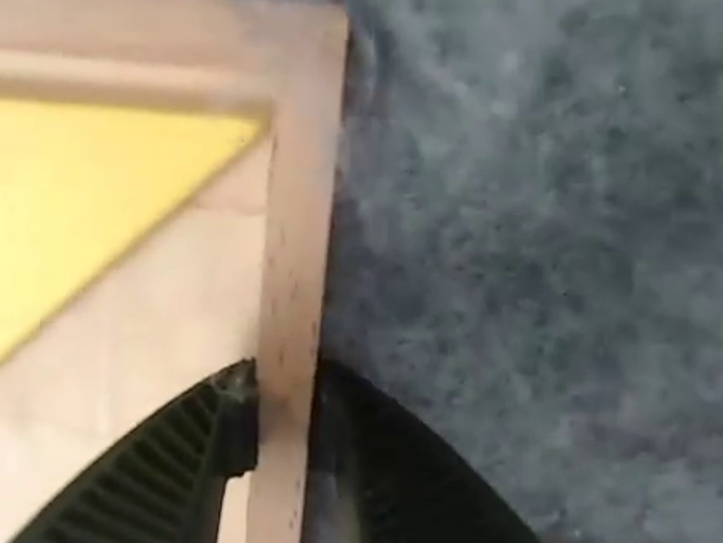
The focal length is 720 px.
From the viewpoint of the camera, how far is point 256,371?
0.12 m

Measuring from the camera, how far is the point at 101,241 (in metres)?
0.11

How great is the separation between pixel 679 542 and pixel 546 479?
2.8 cm

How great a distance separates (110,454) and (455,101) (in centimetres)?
7.1

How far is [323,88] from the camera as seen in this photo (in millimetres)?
106

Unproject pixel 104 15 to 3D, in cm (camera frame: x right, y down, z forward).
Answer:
(-3.6, -3.6, 9.8)

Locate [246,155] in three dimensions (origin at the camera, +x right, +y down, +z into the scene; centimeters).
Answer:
(-1.8, -1.8, 11.3)

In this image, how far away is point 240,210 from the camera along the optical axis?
117mm

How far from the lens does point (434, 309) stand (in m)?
0.12

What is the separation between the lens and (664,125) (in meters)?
0.11

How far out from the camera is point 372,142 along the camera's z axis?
0.366ft

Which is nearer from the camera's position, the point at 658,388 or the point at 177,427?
the point at 177,427

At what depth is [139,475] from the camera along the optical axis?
0.314ft

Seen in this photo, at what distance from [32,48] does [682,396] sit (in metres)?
0.12

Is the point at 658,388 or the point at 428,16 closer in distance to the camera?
the point at 428,16

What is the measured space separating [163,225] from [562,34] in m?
0.07

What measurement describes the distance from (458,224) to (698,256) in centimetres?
3.8

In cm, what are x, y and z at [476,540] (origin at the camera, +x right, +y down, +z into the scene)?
(1.4, 3.3, 9.1)

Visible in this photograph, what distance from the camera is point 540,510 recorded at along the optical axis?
134mm

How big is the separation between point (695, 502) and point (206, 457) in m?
0.09
